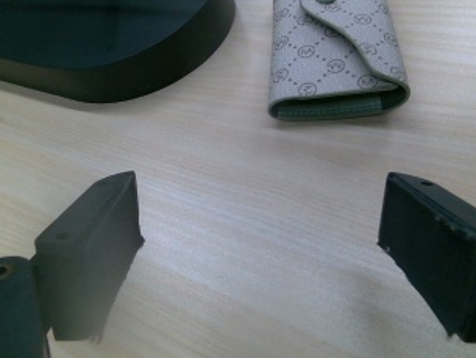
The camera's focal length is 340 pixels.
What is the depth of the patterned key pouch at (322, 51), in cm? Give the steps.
Real span ≈ 6.2 cm
Edges: (272, 51), (400, 51)
Apparent span = 400 − 272 = 128 px
Depth = focal length × real span / apparent span = 340 × 6.2 / 128 = 16.5 cm
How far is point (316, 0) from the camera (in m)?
0.182
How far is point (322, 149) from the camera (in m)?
0.164
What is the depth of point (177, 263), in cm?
15.0
